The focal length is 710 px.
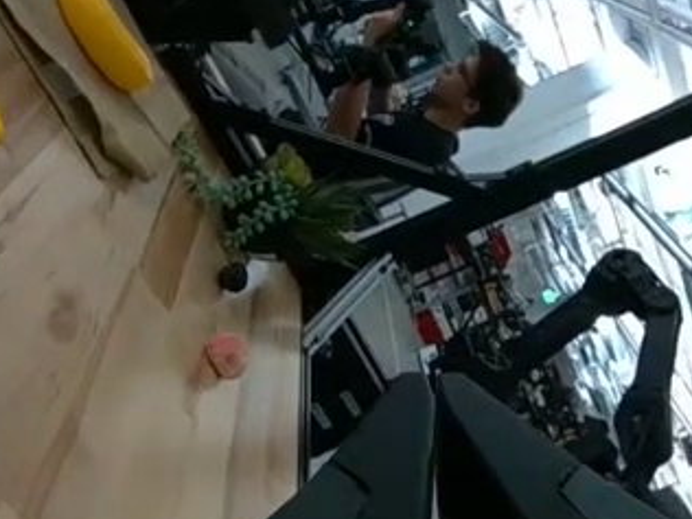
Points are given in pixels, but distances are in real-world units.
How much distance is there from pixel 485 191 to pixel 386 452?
72.5cm

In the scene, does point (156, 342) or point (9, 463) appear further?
point (156, 342)

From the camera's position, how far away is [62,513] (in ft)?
1.016

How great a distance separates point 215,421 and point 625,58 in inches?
176.41

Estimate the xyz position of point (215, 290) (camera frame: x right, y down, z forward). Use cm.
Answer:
(-10.5, 2.5, 58.3)

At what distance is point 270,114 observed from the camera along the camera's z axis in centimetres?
75.2

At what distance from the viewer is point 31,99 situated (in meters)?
0.435

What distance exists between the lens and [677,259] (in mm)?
4313

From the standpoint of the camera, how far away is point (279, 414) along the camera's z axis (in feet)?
1.953

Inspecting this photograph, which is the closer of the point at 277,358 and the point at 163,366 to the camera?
the point at 163,366

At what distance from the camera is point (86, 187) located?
45.4 cm

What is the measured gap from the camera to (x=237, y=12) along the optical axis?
27.36 inches

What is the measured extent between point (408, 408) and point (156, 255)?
1.437 feet

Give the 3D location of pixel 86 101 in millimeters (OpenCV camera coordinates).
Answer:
(-176, -107, 495)

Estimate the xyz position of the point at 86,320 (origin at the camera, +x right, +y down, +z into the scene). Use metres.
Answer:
(-0.140, 0.034, 0.390)

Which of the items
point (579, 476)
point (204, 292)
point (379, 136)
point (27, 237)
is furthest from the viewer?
point (379, 136)

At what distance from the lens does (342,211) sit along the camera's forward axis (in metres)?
0.668

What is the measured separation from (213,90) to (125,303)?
1.186 feet

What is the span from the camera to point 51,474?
1.030 feet

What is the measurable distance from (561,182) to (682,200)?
405.8 cm

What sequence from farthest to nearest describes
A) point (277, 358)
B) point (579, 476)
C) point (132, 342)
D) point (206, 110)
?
point (206, 110) → point (277, 358) → point (132, 342) → point (579, 476)

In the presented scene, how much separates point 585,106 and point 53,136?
13.689 feet

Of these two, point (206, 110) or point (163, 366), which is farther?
point (206, 110)
